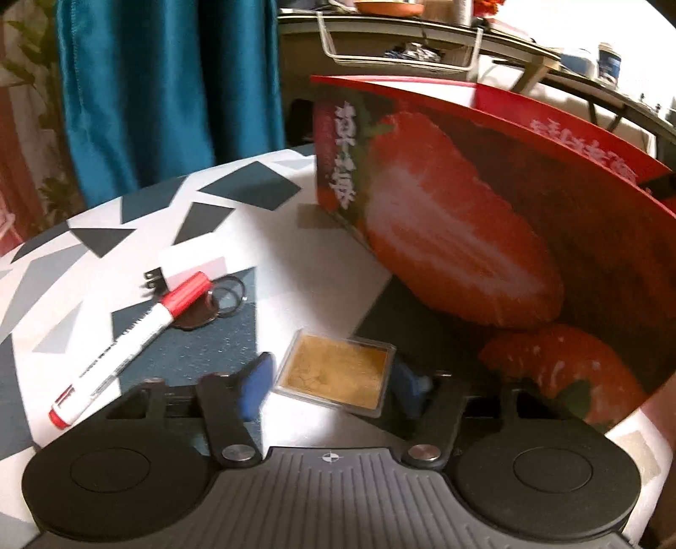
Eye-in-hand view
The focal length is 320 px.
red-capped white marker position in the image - column 131, row 338
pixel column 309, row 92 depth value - 100.1 cm.
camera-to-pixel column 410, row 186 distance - 16.9 cm.
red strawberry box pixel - column 486, row 237
